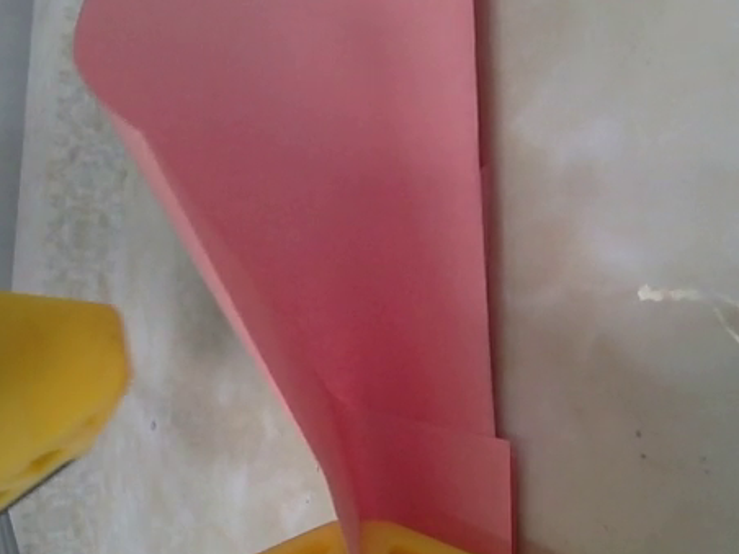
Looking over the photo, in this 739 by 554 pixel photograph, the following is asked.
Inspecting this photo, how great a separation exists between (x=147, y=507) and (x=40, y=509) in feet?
0.72

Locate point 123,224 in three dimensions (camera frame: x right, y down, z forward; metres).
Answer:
(-0.098, -0.021, 0.255)

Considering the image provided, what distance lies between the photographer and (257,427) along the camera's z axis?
0.15 m

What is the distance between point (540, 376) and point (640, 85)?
37 mm

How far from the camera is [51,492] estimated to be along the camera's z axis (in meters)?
0.34

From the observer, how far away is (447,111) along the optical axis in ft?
0.32

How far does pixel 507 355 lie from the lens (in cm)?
8.7

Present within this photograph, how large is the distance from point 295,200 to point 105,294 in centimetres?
18.9

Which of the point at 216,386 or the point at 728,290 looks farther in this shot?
the point at 216,386

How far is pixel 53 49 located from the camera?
440 millimetres

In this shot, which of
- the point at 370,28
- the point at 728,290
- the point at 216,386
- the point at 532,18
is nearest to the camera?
the point at 728,290

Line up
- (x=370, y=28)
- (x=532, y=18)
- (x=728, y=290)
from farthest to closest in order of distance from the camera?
1. (x=370, y=28)
2. (x=532, y=18)
3. (x=728, y=290)

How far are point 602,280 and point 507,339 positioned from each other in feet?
0.05

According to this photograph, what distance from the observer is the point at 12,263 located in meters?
0.58

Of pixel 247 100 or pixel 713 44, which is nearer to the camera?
pixel 713 44

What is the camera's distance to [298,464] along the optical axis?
0.13 metres

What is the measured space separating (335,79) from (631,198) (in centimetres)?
5.8

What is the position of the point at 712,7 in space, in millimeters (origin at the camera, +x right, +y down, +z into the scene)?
(36, -28, 69)

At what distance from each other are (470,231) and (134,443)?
176mm

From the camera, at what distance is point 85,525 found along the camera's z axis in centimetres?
27.7

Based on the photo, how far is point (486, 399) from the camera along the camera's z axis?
8.7cm

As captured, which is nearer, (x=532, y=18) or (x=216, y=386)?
(x=532, y=18)

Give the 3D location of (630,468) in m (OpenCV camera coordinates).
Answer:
(0.029, 0.021, 0.071)
